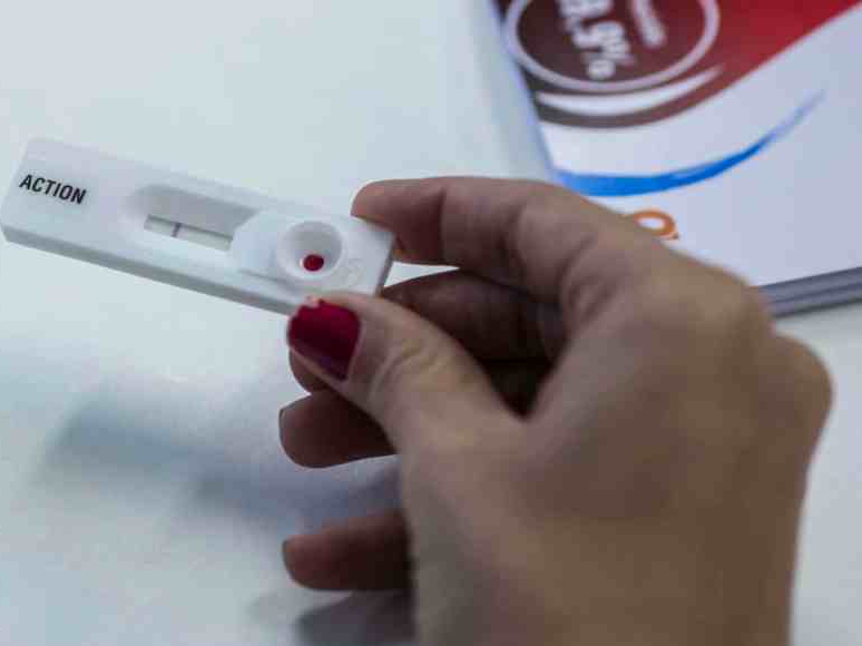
**Under 20 centimeters from the camera, the white plastic test device? Return a boolean.**
false

**Between the white plastic test device at 188,229 and the spot at pixel 30,186, how far is it, in cm? Digits only.**
3.2

**Estimate the camera's range to the spot at pixel 854,325. [cm] Digits only.**
46.0

